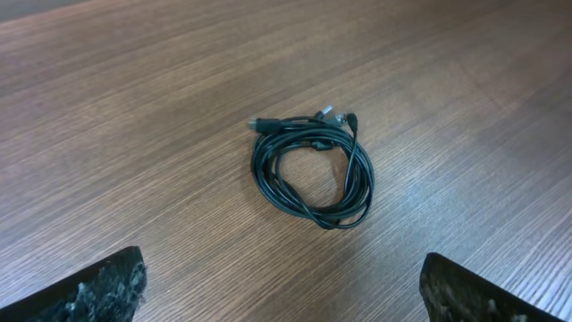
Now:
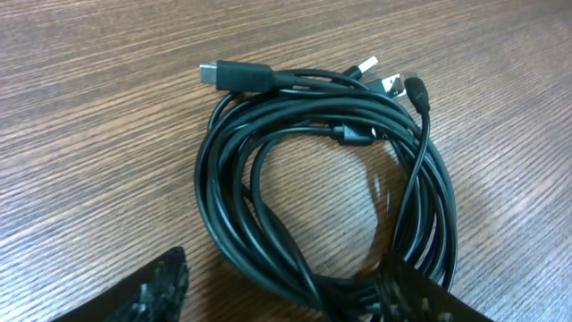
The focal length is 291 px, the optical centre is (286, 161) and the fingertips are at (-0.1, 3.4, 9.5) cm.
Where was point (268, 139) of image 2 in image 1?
[281, 151]
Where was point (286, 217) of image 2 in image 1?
[293, 186]
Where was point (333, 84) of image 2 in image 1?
[309, 122]
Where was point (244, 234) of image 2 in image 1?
[275, 191]
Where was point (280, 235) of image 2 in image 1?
[290, 190]
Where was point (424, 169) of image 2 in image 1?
[356, 157]
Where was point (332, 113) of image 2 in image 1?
[310, 136]
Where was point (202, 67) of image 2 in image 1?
[249, 123]
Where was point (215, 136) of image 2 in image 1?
[258, 152]
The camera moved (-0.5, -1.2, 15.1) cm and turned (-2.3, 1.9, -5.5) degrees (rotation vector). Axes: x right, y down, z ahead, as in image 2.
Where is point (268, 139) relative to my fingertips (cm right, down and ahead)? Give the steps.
Match in image 1: (281, 151)
Lens distortion: small
Corrected for the turn = (281, 151) rotated by (2.3, -1.9, 5.5) degrees = (273, 138)
Parallax in x = 273 - 268 = 5 px, too small to triangulate
Depth ≈ 13.2 cm
Right of the camera = (x - centre x) · depth / focal length = (268 - 286) · 13.2 / 291 = -0.8 cm
Down from the camera = (y - centre y) · depth / focal length = (139 - 161) · 13.2 / 291 = -1.0 cm
From the fingertips = (right, down, depth) - fingertips = (-0.8, -1.0, 13.2) - (-0.1, 3.4, 9.5) = (-0.7, -4.4, 3.7) cm
Is that point where the fingertips would close? no
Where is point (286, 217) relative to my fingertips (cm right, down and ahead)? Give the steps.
Match in image 1: (293, 186)
Lens distortion: small
Corrected for the turn = (293, 186) rotated by (2.3, -1.9, 5.5) degrees = (281, 174)
Parallax in y = 174 - 217 = -43 px
Pixels from centre = 174 - 161 = 13 px
Depth = (focal length · move down - pixels from centre · move ahead) / parallax = (291 · (-1.2) - 13 · 15.1) / (-43) = (-349.2 - 196.3) / (-43) = -545.5 / (-43) = 12.7 cm
Right of the camera = (x - centre x) · depth / focal length = (286 - 286) · 12.7 / 291 = 0.0 cm
Down from the camera = (y - centre y) · depth / focal length = (217 - 161) · 12.7 / 291 = 2.4 cm
From the fingertips = (right, down, depth) - fingertips = (0.0, 2.4, 12.7) - (-0.1, 3.4, 9.5) = (0.1, -1.0, 3.2) cm
Is that point where the fingertips would close? no
